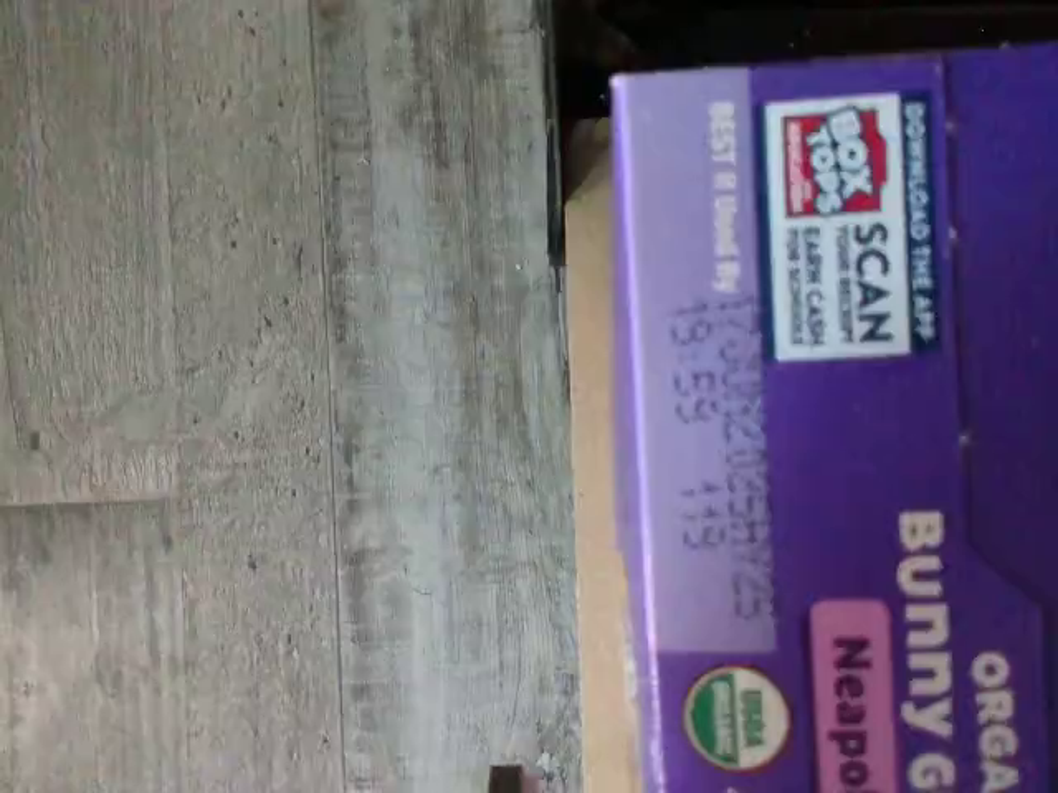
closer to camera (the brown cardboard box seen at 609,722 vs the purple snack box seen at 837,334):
The purple snack box
